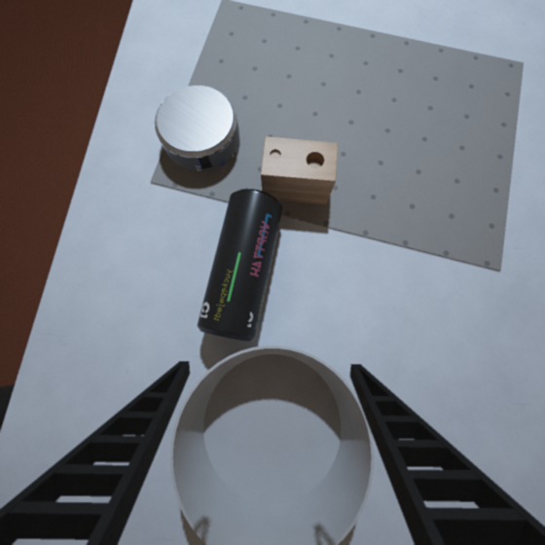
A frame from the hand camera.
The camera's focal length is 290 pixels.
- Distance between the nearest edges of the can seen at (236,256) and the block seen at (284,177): 1.4cm
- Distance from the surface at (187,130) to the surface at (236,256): 14.6cm
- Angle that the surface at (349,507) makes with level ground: 85 deg
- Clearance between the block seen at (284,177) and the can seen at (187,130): 3.6cm
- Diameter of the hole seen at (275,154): 1.1cm
